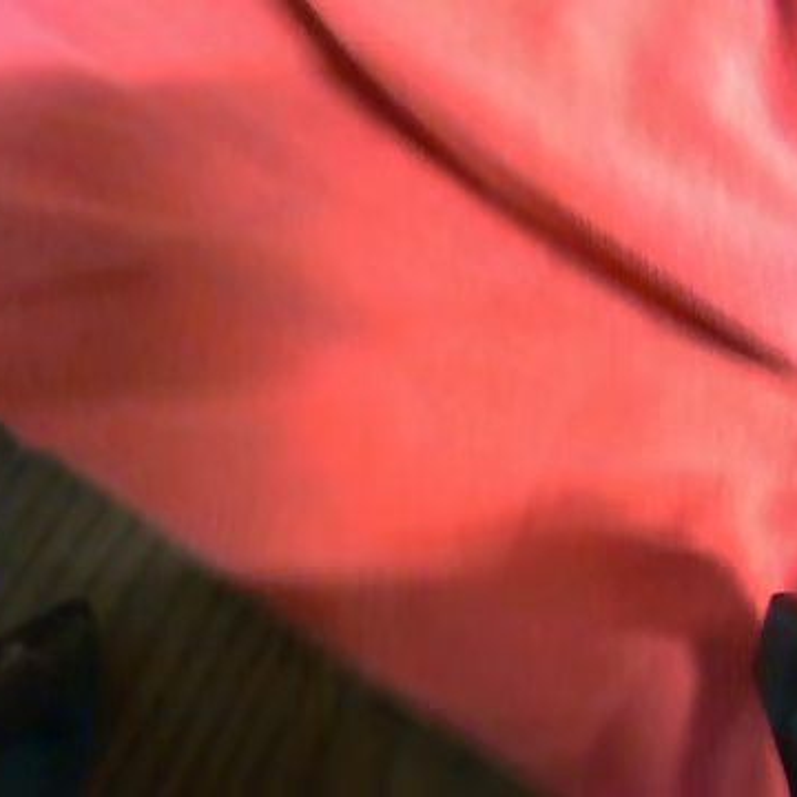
<question>Is the cloth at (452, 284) less than 100 mm from where the fingers end? Return a boolean.</question>
<answer>True</answer>
